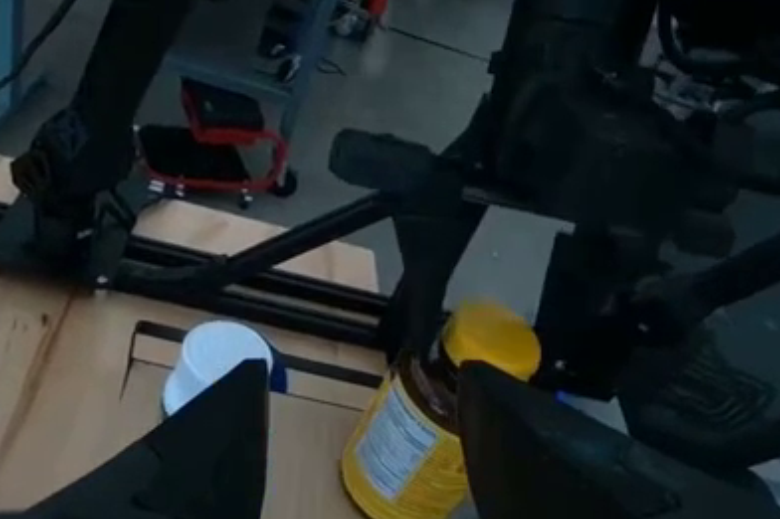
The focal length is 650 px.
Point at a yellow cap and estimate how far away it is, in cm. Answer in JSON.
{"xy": [492, 337], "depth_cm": 30.8}
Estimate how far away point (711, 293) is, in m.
0.703
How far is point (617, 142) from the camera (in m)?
0.228
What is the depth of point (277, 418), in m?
0.410
